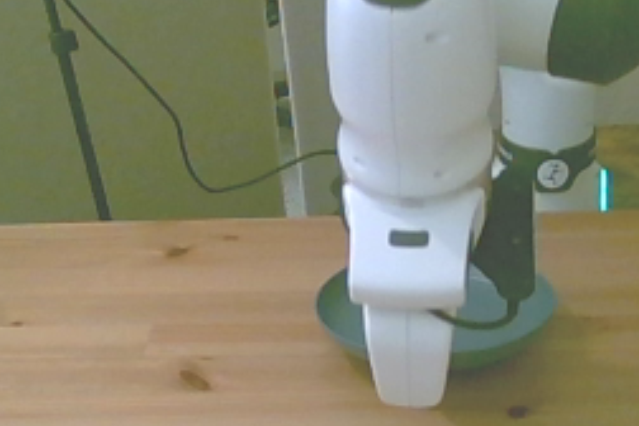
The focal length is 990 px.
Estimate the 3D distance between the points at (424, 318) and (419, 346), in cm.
1.6
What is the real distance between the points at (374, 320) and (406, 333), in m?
0.02
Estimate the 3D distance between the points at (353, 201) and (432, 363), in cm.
10.1
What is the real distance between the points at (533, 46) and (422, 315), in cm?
15.9
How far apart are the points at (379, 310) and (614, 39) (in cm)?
19.2
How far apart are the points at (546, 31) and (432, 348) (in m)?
0.18
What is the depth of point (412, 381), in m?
0.57
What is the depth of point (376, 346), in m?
0.55
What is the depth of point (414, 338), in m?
0.55
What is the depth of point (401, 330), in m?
0.55
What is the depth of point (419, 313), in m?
0.55
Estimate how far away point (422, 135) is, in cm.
50.1
